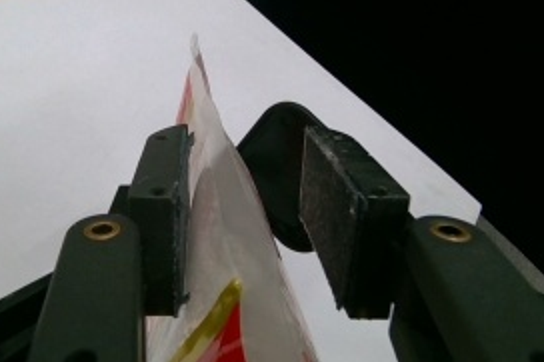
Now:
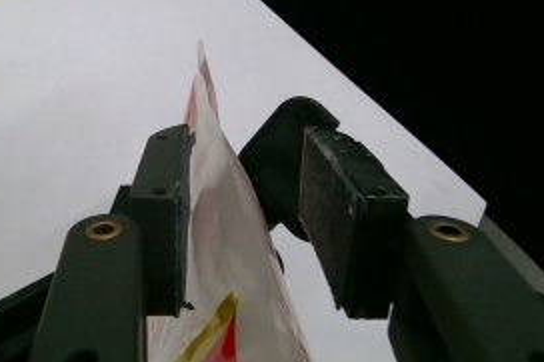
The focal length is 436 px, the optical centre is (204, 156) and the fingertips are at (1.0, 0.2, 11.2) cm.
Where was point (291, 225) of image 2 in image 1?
[279, 234]
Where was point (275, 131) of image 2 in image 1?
[261, 137]
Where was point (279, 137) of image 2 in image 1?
[265, 143]
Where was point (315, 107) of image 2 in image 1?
[302, 112]
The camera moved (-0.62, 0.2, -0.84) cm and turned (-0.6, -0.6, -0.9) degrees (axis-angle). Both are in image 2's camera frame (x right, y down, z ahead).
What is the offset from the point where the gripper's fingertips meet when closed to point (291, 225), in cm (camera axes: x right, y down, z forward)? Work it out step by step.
Match in image 1: (279, 234)
Lens distortion: small
Without the rotation = (279, 234) rotated by (0.6, 0.6, 0.9) degrees = (282, 231)
Parallax in x = 282 − 291 = -9 px, too small to triangulate
Depth by eye ≈ 26.0 cm
Right of the camera = (x − centre x) × depth ÷ focal length = (291 − 204) × 26.0 ÷ 436 = 5.2 cm
Down from the camera = (y − centre y) × depth ÷ focal length = (225 − 156) × 26.0 ÷ 436 = 4.1 cm
From the fingertips = (right, down, depth) − fingertips = (5.2, 4.1, 26.0) − (1.0, 0.2, 11.2) = (4.2, 3.9, 14.8) cm
Between the fingers? no
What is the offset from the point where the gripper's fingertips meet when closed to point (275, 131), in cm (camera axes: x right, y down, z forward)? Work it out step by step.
Match in image 1: (261, 137)
Lens distortion: small
Without the rotation = (261, 137) rotated by (0.6, 0.6, 0.9) degrees = (266, 133)
Parallax in x = 266 − 275 = -9 px, too small to triangulate
Depth by eye ≈ 24.5 cm
Right of the camera = (x − centre x) × depth ÷ focal length = (275 − 204) × 24.5 ÷ 436 = 4.0 cm
Down from the camera = (y − centre y) × depth ÷ focal length = (131 − 156) × 24.5 ÷ 436 = -1.4 cm
From the fingertips = (right, down, depth) − fingertips = (4.0, -1.4, 24.5) − (1.0, 0.2, 11.2) = (3.0, -1.6, 13.3) cm
Between the fingers? no
